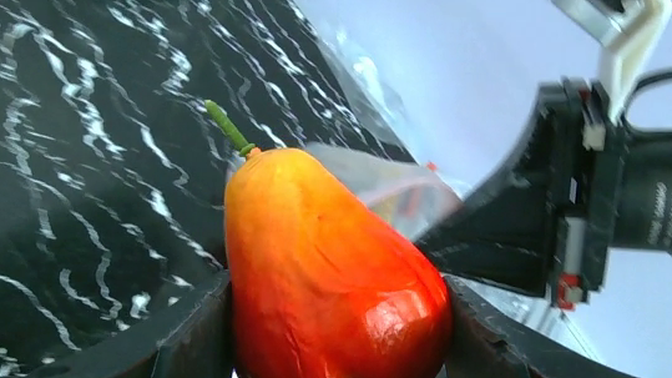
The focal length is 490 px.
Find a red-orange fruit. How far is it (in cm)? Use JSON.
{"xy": [322, 260], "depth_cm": 11.9}
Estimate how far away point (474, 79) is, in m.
0.705
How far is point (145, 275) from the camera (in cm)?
44.0
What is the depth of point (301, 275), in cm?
11.7
